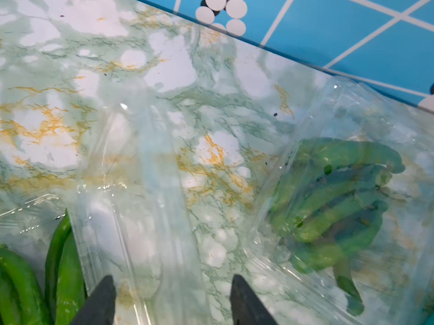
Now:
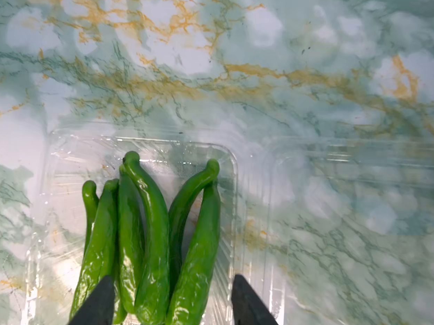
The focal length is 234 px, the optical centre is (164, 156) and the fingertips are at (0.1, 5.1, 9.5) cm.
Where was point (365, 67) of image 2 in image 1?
[189, 145]
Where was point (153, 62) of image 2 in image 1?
[28, 162]
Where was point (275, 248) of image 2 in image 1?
[145, 300]
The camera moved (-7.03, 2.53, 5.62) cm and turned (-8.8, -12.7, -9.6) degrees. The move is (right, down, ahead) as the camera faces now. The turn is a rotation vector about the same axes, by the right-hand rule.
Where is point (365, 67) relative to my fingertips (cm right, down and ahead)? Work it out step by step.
Match in image 1: (189, 145)
Lens distortion: small
Without the rotation = (189, 145) rotated by (8.8, 12.7, 9.6) degrees = (249, 116)
Parallax in x = 249 - 365 = -116 px
Pixels from centre = 249 - 164 = 85 px
Depth = (focal length * move right - pixels from centre * move ahead) / parallax = (234 * (-7.03) - 85 * 5.62) / (-116) = (-1645.02 - 477.7) / (-116) = -2122.72 / (-116) = 18.3 cm
Right of the camera: about 15.7 cm
Down from the camera: about -6.5 cm
Offset = (right, down, depth) - fingertips = (15.7, -6.5, 18.3) - (0.1, 5.1, 9.5) = (15.6, -11.6, 8.8) cm
Is that point where the fingertips would close? no
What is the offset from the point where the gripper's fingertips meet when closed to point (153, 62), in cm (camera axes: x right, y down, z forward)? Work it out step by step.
Match in image 1: (28, 162)
Lens distortion: small
Without the rotation = (28, 162) rotated by (8.8, 12.7, 9.6) degrees = (93, 110)
Parallax in x = 93 - 153 = -60 px
Pixels from centre = 93 - 164 = -71 px
Depth = (focal length * move right - pixels from centre * move ahead) / parallax = (234 * (-7.03) - (-71) * 5.62) / (-60) = (-1645.02 - (-399.02)) / (-60) = -1246 / (-60) = 20.8 cm
Right of the camera: about -1.0 cm
Down from the camera: about -7.8 cm
Offset = (right, down, depth) - fingertips = (-1.0, -7.8, 20.8) - (0.1, 5.1, 9.5) = (-1.1, -12.9, 11.3) cm
Is that point where the fingertips would close? no
